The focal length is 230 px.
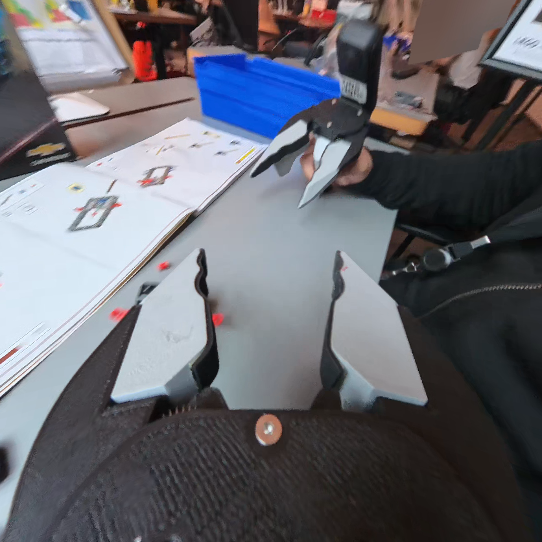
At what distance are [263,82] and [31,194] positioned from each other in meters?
0.423

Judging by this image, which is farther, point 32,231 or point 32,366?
point 32,231

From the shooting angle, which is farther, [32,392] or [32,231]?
[32,231]

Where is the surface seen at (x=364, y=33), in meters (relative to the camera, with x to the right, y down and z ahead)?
(0.091, -0.230, 0.220)

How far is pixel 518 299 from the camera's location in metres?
0.189

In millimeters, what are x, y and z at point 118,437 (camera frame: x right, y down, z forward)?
(-35, 38, 52)

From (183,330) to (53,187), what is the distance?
33.3 centimetres

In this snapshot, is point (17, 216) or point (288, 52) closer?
point (17, 216)

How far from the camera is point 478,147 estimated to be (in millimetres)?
689

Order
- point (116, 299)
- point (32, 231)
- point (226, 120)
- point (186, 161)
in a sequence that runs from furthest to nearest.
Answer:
point (226, 120) → point (186, 161) → point (32, 231) → point (116, 299)

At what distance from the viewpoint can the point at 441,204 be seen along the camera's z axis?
374 mm

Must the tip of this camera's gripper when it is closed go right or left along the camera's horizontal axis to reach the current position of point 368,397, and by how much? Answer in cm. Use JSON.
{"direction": "right", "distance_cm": 2.7}

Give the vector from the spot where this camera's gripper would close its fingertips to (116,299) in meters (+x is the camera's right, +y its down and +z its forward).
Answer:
(-0.144, 0.042, 0.061)

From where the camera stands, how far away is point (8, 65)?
255mm

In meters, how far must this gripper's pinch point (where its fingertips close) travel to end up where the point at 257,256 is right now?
0.124

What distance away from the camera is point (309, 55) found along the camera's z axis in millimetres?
794

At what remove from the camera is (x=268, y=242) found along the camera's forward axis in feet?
0.967

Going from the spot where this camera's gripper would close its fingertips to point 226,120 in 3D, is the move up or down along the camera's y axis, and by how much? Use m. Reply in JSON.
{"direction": "up", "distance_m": 0.341}

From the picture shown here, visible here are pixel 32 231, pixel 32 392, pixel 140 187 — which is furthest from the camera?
pixel 140 187

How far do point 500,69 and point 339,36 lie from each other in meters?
0.658

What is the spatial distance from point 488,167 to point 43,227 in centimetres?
59.4

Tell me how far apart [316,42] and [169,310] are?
3.467ft

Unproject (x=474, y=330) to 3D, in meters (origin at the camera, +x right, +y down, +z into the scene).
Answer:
(0.178, 0.052, 0.198)

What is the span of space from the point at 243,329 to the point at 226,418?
0.536 feet

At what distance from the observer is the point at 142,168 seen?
35.1 cm

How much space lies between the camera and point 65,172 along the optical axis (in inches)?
11.54

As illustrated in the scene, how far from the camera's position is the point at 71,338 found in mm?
185
